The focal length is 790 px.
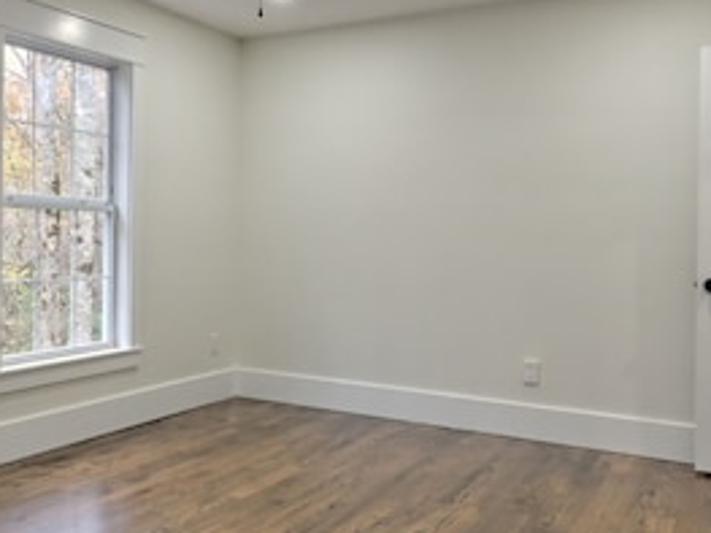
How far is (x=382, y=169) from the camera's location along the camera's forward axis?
5012 millimetres

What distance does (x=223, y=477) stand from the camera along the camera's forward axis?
3684 millimetres

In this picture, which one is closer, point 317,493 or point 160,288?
point 317,493

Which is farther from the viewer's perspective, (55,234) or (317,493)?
(55,234)

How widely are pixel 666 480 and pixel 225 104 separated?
3.48 meters

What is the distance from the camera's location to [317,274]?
524cm

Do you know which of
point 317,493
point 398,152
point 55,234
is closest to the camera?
point 317,493

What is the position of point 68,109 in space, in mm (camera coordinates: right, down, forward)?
(-1617, -882, 4260)

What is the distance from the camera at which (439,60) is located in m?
4.81

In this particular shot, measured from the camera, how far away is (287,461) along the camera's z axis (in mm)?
3994

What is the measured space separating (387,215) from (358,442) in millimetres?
1440

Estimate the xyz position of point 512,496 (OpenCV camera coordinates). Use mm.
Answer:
(674, 1008, 3589)

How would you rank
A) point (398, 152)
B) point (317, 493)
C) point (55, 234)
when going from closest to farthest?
point (317, 493) < point (55, 234) < point (398, 152)

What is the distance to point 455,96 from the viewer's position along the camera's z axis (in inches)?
188

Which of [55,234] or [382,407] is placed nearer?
[55,234]

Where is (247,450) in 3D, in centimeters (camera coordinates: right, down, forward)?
(-59, 97, 416)

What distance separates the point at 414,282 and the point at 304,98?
1.45m

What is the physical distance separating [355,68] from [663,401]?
8.72 ft

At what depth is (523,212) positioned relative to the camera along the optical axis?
15.1ft

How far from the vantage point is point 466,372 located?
4.79m

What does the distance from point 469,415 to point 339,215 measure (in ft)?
4.89

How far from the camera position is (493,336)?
4.71 m

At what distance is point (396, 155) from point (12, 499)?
2.94 metres
